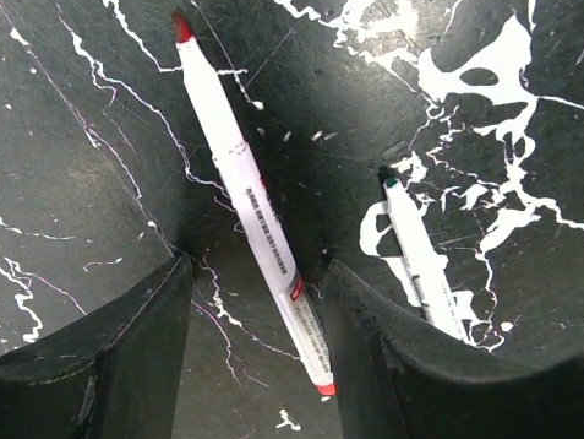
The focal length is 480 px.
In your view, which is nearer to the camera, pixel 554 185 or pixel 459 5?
pixel 459 5

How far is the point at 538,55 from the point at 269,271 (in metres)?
0.090

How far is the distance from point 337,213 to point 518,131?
53 millimetres

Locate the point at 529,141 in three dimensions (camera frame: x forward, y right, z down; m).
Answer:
(0.134, 0.065, -0.021)

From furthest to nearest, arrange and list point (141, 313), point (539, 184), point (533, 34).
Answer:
point (539, 184), point (533, 34), point (141, 313)

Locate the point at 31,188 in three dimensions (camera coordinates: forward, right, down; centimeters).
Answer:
(12.8, -7.2, -0.9)

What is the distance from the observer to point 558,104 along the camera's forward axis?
0.128 meters

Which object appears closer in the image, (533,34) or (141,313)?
(141,313)

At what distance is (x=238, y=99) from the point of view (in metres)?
0.120

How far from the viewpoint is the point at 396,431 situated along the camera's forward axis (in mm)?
69

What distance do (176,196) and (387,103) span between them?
62 mm

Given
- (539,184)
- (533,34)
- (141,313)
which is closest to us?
(141,313)

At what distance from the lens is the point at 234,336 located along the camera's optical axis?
6.57 inches

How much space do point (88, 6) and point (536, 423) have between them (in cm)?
11.2

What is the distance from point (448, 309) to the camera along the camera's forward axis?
0.155 meters

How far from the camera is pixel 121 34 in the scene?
4.26 inches

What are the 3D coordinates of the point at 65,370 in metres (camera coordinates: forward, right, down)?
(0.060, -0.029, 0.019)

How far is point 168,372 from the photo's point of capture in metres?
0.115

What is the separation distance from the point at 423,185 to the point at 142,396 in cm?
9.2

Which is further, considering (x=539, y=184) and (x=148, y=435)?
(x=539, y=184)

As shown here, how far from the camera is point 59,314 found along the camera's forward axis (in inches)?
6.11

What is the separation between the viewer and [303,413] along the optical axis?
0.638ft

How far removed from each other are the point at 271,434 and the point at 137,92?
0.150 meters
